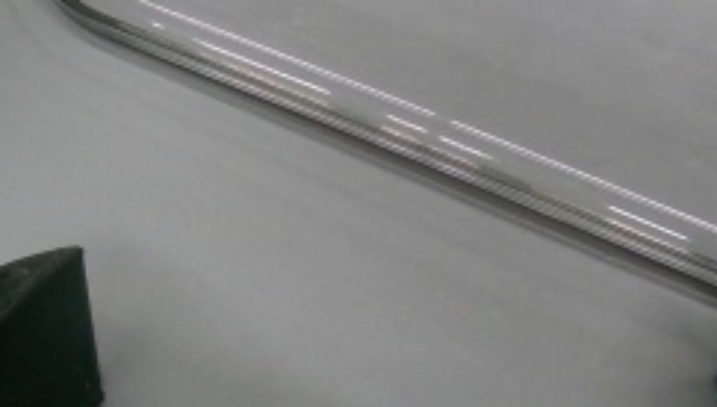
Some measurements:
Query: How far is the spot at column 187, row 116 from me, looking through this camera (cm)? Just the number.
Result: 16.4
Query: Give the depth of the spot at column 75, row 81 relative to the camera. (in cm) Just the number.
Result: 16.9
Query: is the camera less than 40 centimetres away from the spot at column 252, row 202
Result: yep
Query: How far away from the viewer does the spot at column 163, row 396 sit (cm)? Just the number.
Result: 13.3
Query: How long would a straight line from the spot at column 452, row 199 to the spot at column 163, row 396 be (cm)? Just the number.
Result: 7.8
Query: What's the distance to the spot at column 659, row 181 from the camera position (cm)? Just the number.
Result: 15.3
